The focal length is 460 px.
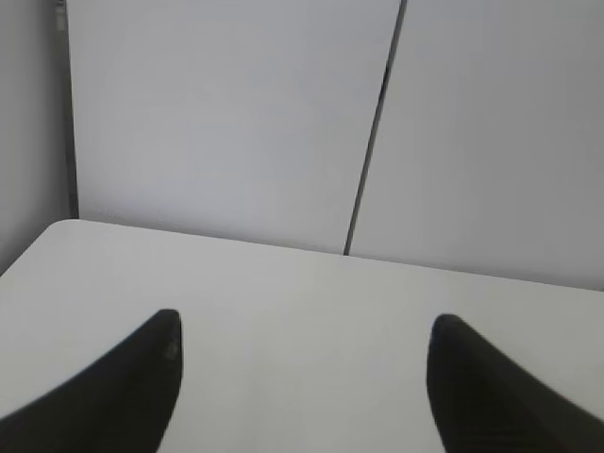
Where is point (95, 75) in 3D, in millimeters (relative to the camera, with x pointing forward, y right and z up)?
(557, -245, 161)

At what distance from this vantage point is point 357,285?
606 mm

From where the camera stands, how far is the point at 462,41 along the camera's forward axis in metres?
0.539

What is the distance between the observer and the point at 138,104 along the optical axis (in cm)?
57.3

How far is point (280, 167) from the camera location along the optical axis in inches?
24.34

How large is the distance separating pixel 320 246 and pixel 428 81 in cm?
27.1

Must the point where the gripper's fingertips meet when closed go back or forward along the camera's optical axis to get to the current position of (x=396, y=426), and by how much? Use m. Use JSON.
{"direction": "forward", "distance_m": 0.305}

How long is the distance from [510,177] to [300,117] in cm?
29.4

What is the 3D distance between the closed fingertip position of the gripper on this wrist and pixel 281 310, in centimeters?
42.9

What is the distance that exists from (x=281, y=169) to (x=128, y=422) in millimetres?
541

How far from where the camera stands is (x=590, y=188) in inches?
25.05

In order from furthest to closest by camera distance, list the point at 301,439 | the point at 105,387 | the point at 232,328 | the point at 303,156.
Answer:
the point at 303,156 → the point at 232,328 → the point at 301,439 → the point at 105,387

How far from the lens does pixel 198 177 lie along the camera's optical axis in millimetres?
626

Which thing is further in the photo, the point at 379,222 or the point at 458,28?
the point at 379,222

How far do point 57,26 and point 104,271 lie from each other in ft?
0.972

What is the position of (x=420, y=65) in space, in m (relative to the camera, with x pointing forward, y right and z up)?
(0.551, 0.140, 0.172)

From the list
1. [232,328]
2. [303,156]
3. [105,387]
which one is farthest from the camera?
[303,156]

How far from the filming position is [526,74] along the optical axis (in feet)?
1.831

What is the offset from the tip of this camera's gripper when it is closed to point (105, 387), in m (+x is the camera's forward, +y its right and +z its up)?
(-0.039, -0.036, 0.001)

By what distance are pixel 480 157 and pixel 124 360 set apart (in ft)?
1.948

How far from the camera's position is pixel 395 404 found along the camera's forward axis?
1.467ft

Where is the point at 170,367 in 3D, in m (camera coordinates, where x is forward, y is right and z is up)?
(0.108, -0.030, -0.036)

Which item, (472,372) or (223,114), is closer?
(472,372)

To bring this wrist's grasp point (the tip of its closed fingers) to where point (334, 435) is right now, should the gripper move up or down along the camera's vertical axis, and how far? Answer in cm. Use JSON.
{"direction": "down", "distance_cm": 16.4}

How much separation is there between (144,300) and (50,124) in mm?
269

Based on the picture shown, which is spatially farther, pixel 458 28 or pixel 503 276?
pixel 503 276

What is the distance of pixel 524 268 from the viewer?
70.4cm
